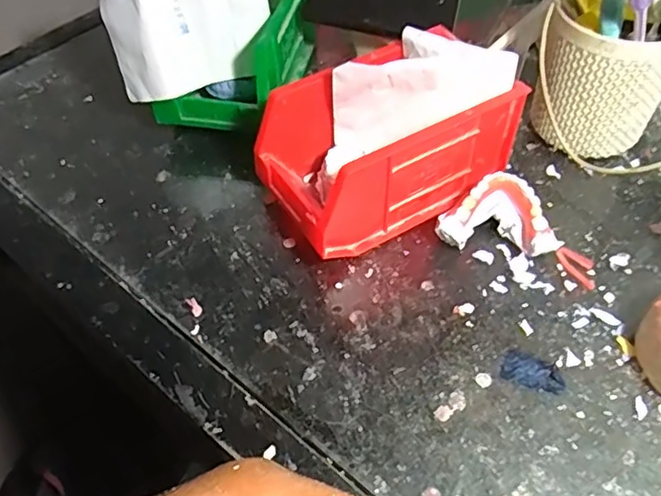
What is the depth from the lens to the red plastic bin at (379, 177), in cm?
43.8
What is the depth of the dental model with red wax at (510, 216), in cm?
43.0
